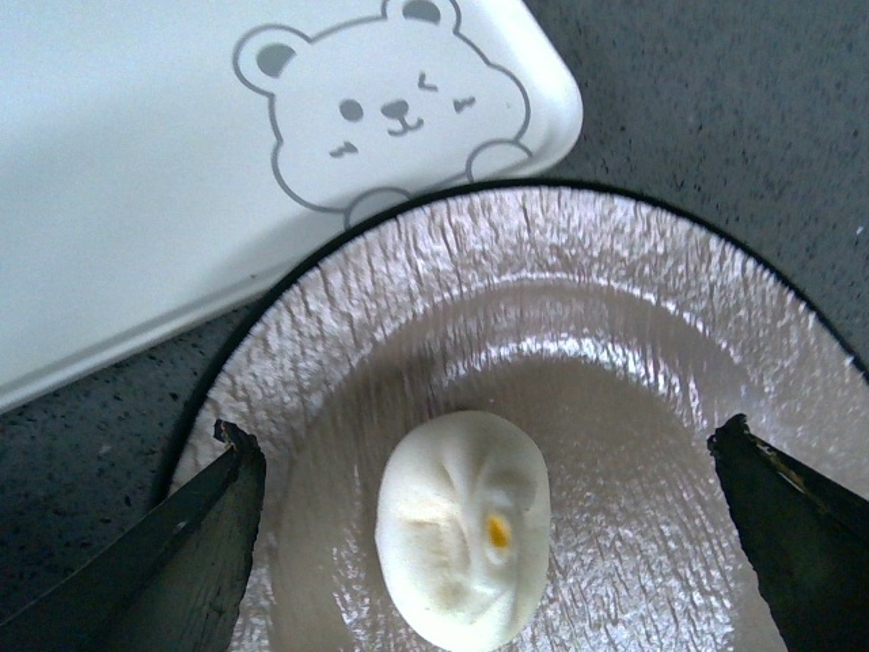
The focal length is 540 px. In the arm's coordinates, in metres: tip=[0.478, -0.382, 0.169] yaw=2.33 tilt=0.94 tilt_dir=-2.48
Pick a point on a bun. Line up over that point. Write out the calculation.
Bun: pixel (463, 526)
Where the gripper would land: (444, 479)
Error right in the image ~ 0.005 m
Error up in the image ~ -0.011 m
Image right, in the arm's axes = (cos(yaw), sin(yaw)) = (cos(2.33), sin(2.33)) = (-0.688, 0.725)
Image up, in the arm's axes = (-sin(yaw), cos(yaw)) = (-0.725, -0.688)
Move = error right * image right + error up * image up = 0.005 * (-0.688, 0.725) + (-0.011) * (-0.725, -0.688) = (0.005, 0.011) m
New position = tip + move = (0.478, -0.382) + (0.005, 0.011) = (0.483, -0.371) m
Distance to move = sqrt(0.005**2 + 0.011**2) = 0.012 m
Lined up to begin with (within 0.02 m)? 0.012 < 0.02, so yes
